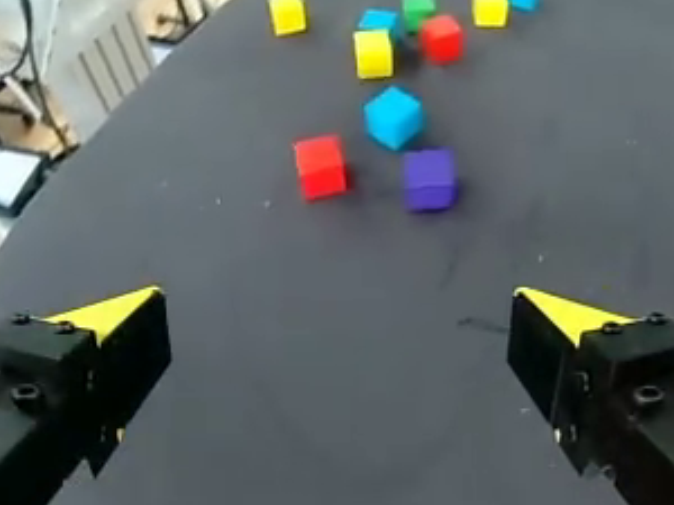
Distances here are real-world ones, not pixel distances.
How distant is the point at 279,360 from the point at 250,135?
0.19m

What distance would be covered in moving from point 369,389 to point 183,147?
0.828ft

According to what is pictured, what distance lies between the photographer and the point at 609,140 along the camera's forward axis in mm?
331

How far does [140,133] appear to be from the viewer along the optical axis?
40.1 centimetres

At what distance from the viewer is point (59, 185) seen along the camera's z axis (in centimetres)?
37.9

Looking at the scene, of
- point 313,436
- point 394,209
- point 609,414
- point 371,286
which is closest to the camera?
point 609,414

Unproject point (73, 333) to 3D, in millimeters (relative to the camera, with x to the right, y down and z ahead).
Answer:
(-50, 18, 81)

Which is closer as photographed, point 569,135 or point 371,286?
point 371,286

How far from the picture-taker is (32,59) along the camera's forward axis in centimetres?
55.2

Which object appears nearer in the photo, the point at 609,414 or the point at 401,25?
the point at 609,414

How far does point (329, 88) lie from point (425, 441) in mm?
298

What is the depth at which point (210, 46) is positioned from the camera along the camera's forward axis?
1.504 ft

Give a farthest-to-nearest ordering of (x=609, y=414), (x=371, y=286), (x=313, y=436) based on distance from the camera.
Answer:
(x=371, y=286)
(x=313, y=436)
(x=609, y=414)

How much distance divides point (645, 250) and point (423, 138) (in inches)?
7.49

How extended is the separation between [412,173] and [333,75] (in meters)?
0.16

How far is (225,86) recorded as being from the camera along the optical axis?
0.42 metres

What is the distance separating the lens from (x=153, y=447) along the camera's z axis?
25.9 centimetres

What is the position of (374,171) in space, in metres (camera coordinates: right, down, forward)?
(0.027, -0.060, 0.347)

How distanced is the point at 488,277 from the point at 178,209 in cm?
22.8

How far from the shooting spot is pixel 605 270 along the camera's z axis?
0.28 m

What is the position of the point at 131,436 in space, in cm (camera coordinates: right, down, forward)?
(-12.5, 12.2, 26.4)

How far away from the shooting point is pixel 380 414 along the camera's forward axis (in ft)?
0.85
